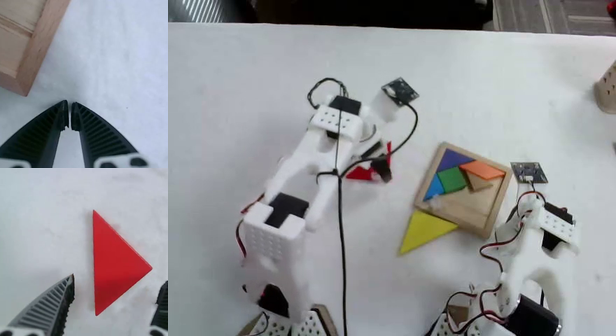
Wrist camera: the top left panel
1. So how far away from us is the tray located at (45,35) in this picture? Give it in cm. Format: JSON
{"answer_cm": 10.1}
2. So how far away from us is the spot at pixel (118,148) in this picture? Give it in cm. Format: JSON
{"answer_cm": 8.4}
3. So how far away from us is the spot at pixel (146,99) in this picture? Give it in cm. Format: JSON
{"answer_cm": 12.3}
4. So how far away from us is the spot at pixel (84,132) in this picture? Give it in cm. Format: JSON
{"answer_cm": 9.7}
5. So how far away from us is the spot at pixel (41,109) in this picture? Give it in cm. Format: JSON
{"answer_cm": 12.7}
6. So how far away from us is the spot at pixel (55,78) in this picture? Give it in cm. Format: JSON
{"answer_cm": 11.6}
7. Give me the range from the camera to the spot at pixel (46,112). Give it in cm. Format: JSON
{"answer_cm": 11.2}
